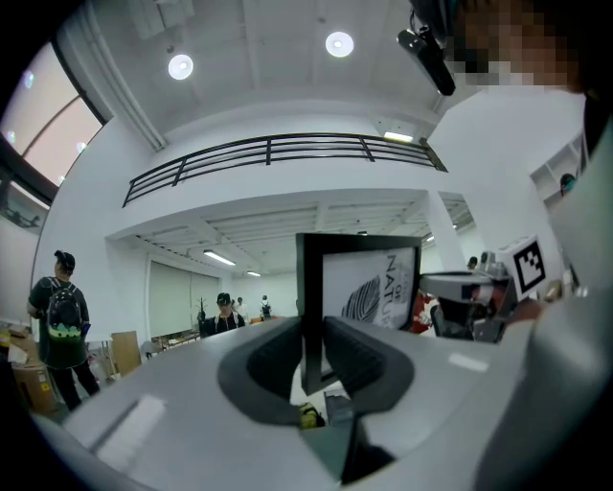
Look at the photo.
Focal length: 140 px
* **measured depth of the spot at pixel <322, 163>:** 63.4 in
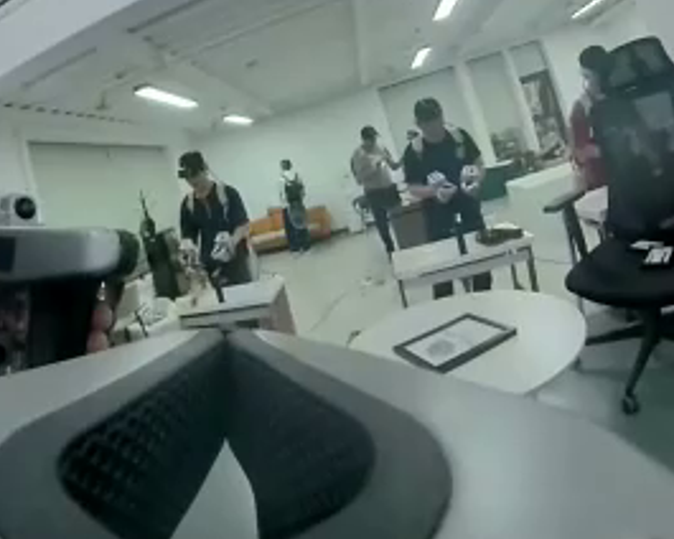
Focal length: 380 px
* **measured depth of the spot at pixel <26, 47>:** 67.2 in
